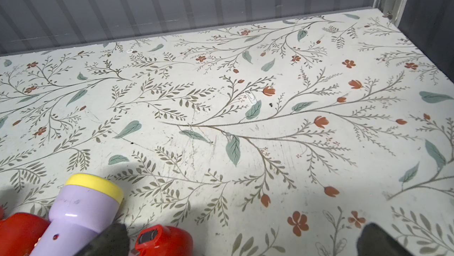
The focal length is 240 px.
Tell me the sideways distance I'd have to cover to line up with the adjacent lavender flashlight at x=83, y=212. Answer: Just about 0.123 m to the left.
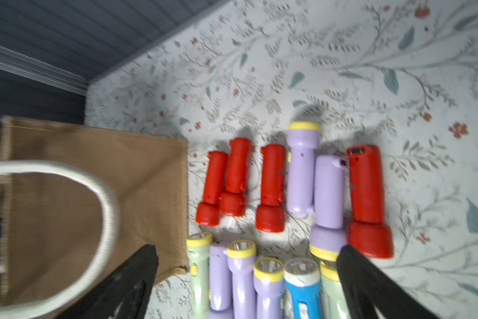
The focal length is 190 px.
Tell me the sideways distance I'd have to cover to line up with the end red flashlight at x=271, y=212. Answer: Just about 0.029 m to the right.
